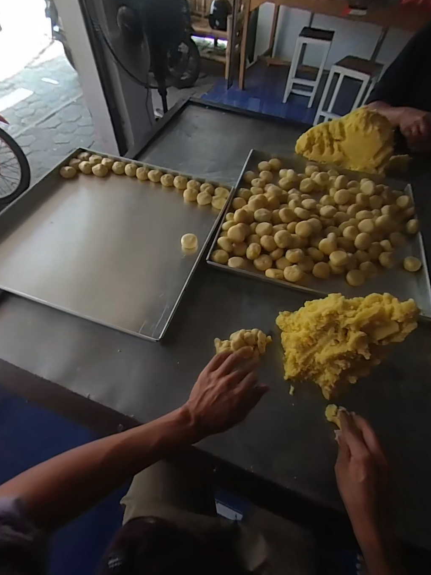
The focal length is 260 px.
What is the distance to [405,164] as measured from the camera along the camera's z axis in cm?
95.0

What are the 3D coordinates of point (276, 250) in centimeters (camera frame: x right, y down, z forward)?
(14.6, -8.7, 62.6)

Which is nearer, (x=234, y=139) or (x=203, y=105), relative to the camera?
(x=234, y=139)

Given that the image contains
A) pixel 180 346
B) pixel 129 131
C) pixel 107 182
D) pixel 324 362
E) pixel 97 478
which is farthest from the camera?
pixel 129 131

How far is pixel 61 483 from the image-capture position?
0.271m

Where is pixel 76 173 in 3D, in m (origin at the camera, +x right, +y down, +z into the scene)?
(-0.410, -0.333, 0.776)

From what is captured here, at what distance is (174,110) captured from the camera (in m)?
1.060

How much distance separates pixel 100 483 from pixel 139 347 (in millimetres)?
241

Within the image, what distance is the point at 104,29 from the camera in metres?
1.225

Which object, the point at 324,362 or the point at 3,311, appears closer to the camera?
the point at 324,362

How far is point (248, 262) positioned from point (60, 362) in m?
0.454

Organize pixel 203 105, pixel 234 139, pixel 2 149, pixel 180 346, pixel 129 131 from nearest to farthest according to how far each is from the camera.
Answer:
pixel 180 346, pixel 234 139, pixel 203 105, pixel 129 131, pixel 2 149

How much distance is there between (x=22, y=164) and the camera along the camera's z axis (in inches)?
71.69

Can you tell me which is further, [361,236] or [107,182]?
[107,182]

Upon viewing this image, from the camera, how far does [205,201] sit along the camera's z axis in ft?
2.423

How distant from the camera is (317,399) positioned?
1.521 feet

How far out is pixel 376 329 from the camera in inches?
15.62

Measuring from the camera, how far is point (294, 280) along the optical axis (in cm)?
57.5

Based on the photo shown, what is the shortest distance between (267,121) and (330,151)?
30.5 centimetres

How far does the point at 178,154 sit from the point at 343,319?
30.99 inches

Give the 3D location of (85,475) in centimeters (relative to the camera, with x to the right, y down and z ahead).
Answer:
(-15.0, 21.6, 28.5)

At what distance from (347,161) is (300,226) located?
1.315 ft

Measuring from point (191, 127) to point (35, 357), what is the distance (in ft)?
3.080
